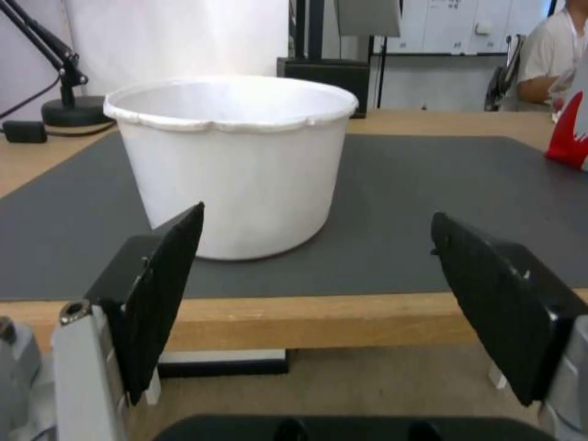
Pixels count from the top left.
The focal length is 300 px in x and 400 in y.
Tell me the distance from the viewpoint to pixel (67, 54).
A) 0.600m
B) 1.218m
A
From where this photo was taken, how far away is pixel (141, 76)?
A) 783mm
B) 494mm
A
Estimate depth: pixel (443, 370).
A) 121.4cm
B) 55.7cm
A
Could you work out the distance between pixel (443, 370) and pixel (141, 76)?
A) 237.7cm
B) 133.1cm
B
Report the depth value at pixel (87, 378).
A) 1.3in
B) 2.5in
B
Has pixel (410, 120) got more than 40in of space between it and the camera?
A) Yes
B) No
B
